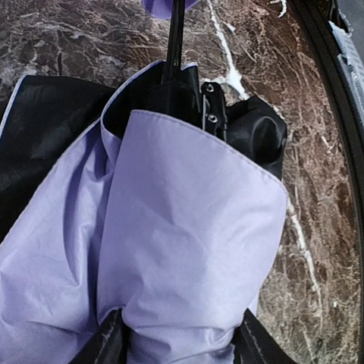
> How far is pixel x=47, y=331 from me, looking through this camera?
(1) 9cm (2) 16cm
(1)
> Distance between pixel x=322, y=255 and pixel x=184, y=130 please
(1) 88cm (2) 49cm (3) 15cm (4) 27cm
(3)
> Please determine how far apart pixel x=47, y=331 and pixel x=142, y=24 are.
(1) 6cm (2) 19cm (3) 10cm (4) 34cm
(2)
> What's the distance from my viewpoint to pixel x=154, y=38?
(1) 26cm (2) 9cm (3) 43cm (4) 15cm
(4)
> Tell me which of pixel x=187, y=93 and pixel x=142, y=24 is more distant from the lens.
(1) pixel x=142, y=24 (2) pixel x=187, y=93
(1)
